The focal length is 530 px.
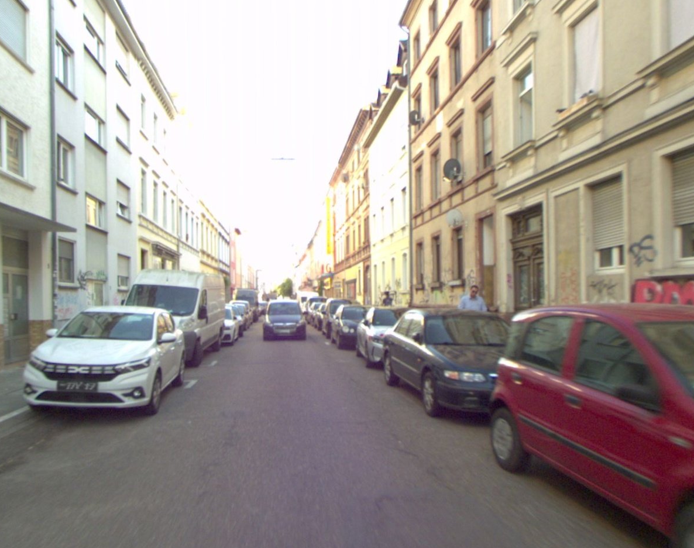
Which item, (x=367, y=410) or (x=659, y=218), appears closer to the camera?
(x=367, y=410)

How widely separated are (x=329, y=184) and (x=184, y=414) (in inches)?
2147

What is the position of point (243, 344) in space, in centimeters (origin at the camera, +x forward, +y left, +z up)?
(2015, 414, -275)

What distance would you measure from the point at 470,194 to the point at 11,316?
45.4ft

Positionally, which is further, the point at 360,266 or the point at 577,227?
the point at 360,266

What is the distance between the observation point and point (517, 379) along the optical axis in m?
4.83

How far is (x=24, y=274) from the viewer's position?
38.4 feet

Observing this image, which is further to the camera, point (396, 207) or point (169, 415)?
point (396, 207)

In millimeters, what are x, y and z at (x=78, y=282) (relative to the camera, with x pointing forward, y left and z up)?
(14241, 7668, -250)

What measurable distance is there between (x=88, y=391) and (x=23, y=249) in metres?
7.24

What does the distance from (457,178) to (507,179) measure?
356 centimetres

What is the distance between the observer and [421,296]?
24.0m

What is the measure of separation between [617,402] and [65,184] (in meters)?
14.5

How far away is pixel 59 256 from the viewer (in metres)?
13.1

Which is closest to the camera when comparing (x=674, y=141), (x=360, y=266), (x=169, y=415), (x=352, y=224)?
(x=169, y=415)

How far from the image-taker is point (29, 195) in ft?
37.5

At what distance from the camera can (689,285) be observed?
8775 millimetres

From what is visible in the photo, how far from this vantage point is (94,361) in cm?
665

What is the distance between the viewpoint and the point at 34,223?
33.3ft

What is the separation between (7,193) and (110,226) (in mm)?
6797

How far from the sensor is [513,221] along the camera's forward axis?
49.9 ft

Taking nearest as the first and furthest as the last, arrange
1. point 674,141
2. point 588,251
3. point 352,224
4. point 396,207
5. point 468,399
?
point 468,399 → point 674,141 → point 588,251 → point 396,207 → point 352,224

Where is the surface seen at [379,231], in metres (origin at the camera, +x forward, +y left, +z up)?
(33.84, -1.74, 2.54)
